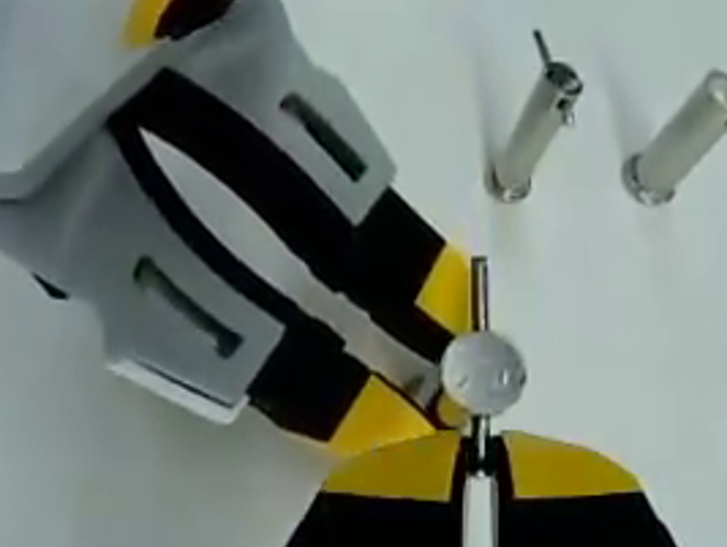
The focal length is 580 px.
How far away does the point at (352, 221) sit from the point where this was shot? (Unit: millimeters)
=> Somewhere near 135 millimeters.
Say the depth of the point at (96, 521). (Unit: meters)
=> Close to 0.155 meters.
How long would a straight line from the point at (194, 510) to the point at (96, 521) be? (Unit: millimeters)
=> It's about 33 millimeters.
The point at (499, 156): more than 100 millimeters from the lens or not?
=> Yes.
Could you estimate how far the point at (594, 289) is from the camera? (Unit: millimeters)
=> 200 millimeters or so.
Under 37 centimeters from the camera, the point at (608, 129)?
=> Yes.
